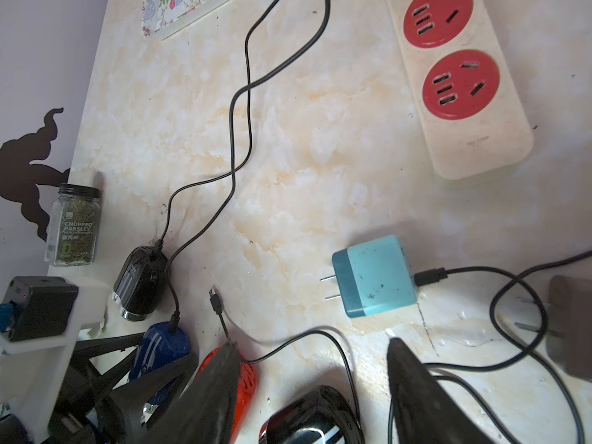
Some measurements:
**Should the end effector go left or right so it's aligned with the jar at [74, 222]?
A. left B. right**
A

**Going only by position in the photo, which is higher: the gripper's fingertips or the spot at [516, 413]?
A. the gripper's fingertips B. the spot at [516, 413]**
A

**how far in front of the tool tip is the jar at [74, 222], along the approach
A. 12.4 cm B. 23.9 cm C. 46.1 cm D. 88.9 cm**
B

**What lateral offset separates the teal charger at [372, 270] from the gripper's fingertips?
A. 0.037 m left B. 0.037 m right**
B

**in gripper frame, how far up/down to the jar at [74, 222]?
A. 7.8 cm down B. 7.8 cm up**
A

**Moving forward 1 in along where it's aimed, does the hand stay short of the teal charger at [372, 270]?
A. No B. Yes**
B

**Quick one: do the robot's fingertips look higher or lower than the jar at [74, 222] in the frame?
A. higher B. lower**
B

